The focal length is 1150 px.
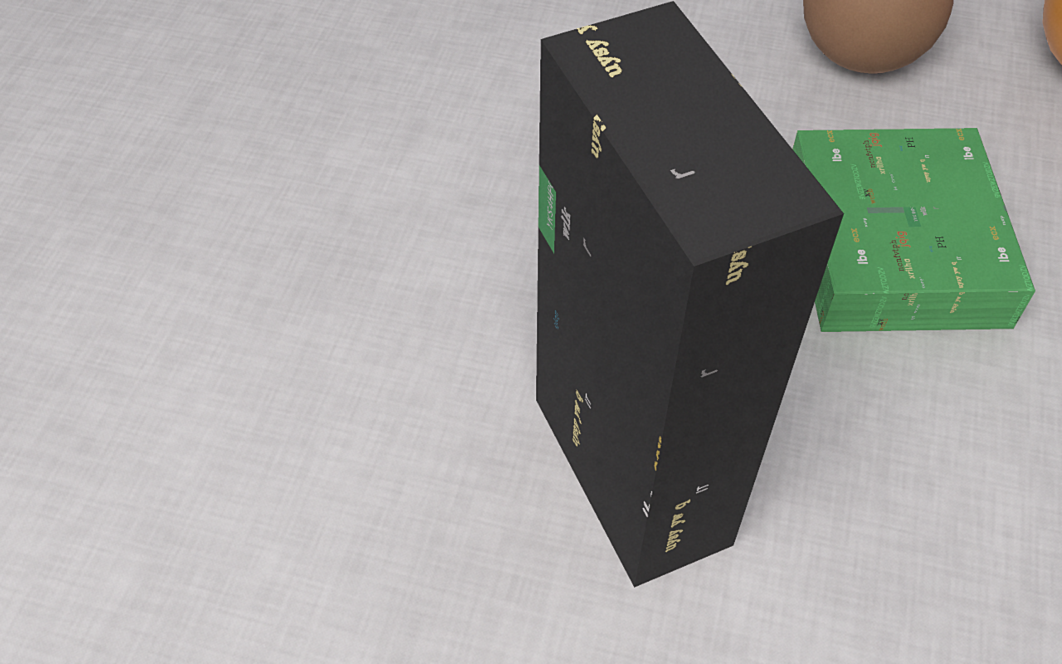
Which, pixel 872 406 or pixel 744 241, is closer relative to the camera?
pixel 744 241

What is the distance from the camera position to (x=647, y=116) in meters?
0.281

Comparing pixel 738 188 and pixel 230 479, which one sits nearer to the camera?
pixel 738 188

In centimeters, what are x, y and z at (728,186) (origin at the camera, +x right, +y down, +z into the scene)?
(4.6, -3.4, 26.8)

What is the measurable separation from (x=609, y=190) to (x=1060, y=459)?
0.238m

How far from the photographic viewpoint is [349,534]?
407 millimetres

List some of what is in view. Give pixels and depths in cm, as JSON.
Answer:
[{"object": "box", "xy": [667, 280], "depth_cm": 27.2}]

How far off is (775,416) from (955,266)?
15.4 cm

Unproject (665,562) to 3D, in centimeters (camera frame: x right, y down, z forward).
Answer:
(4.6, 7.8, 38.9)

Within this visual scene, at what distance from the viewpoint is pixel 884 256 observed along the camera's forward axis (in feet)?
1.474

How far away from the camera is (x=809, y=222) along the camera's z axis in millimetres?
261

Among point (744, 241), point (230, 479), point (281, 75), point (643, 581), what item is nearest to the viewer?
point (744, 241)

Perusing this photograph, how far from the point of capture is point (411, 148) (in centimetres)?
52.0

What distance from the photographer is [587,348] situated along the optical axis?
0.353 meters

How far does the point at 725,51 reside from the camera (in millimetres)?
559

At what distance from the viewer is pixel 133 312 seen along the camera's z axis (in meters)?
0.464

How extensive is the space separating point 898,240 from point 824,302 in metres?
0.038

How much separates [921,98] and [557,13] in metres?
0.181
